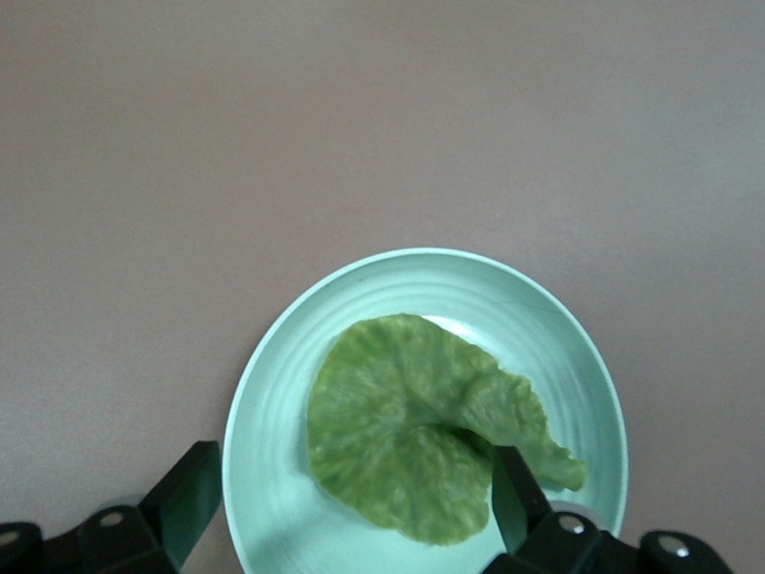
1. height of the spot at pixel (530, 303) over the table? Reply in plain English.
It's 0.022 m up.
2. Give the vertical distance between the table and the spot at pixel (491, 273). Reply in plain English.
Its height is 0.024 m.
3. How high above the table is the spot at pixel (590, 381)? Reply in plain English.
Its height is 0.024 m.
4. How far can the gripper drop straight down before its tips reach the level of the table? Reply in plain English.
I'd estimate 0.072 m.
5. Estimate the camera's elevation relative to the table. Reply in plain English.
It's 0.244 m up.
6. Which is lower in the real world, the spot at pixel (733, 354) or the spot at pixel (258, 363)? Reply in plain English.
The spot at pixel (733, 354) is lower.
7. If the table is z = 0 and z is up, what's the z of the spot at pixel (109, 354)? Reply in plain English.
It's 0.000 m up.
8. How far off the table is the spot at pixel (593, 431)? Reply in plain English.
Its height is 0.020 m.
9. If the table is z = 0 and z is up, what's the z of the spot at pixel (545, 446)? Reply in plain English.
Its height is 0.022 m.
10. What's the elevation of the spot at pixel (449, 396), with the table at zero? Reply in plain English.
Its height is 0.018 m.
